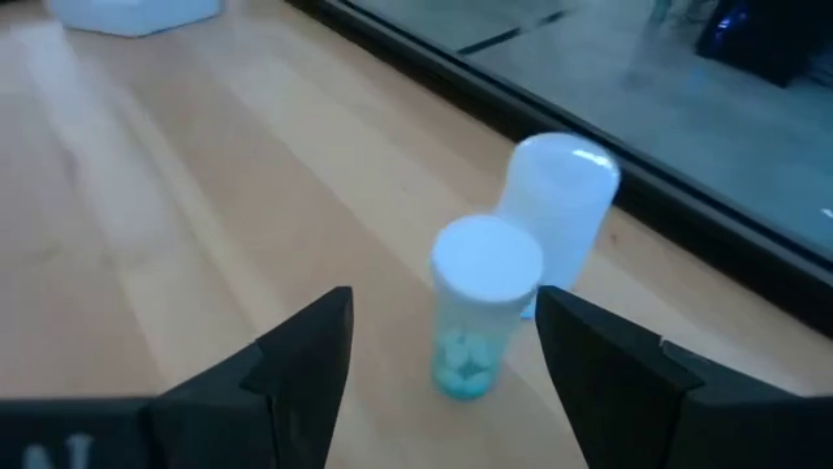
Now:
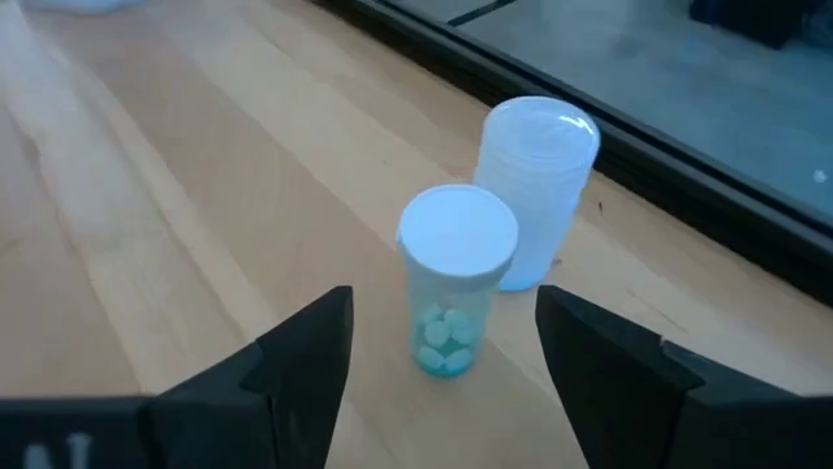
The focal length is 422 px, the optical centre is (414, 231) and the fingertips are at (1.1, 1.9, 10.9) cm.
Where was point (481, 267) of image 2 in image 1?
[508, 294]
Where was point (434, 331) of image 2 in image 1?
[453, 353]
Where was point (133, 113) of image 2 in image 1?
[167, 133]
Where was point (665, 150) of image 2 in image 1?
[679, 186]
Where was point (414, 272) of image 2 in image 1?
[442, 297]
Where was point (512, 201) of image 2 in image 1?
[535, 232]
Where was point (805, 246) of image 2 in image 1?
[810, 283]
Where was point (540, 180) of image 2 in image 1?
[563, 213]
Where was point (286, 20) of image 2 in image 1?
[312, 49]
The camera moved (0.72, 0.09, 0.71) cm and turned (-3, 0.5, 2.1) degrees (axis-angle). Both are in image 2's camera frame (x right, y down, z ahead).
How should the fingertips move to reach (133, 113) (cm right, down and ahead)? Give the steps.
Same point in image 1: (167, 133)
Lens distortion: small
With the camera's turn undone = (167, 133) rotated by (3, -0.5, -2.1) degrees = (155, 118)
Shift in x = 155 − 133 = 22 px
Pixels from centre = 155 − 414 = -259 px
Depth = (focal length × move right − pixels from centre × move ahead) ÷ shift = (422 × 0.72 − (-259) × 0.71) ÷ 22 = (303.84 − (-183.89)) ÷ 22 = 487.73 ÷ 22 = 22.2 cm
Right of the camera ≈ -15.0 cm
Down from the camera ≈ -6.2 cm
Offset = (right, down, depth) − fingertips = (-15.0, -6.2, 22.2) − (1.1, 1.9, 10.9) = (-16.1, -8.1, 11.3) cm
Between the fingers? no
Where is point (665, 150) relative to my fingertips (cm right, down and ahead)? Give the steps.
Same point in image 1: (679, 186)
Lens distortion: small
With the camera's turn undone = (679, 186) rotated by (3, -0.5, -2.1) degrees = (674, 154)
Shift in x = 674 − 665 = 9 px, too small to triangulate
Depth ≈ 17.9 cm
Right of the camera ≈ 10.8 cm
Down from the camera ≈ -3.5 cm
Offset = (right, down, depth) − fingertips = (10.8, -3.5, 17.9) − (1.1, 1.9, 10.9) = (9.7, -5.4, 7.0) cm
Between the fingers? no
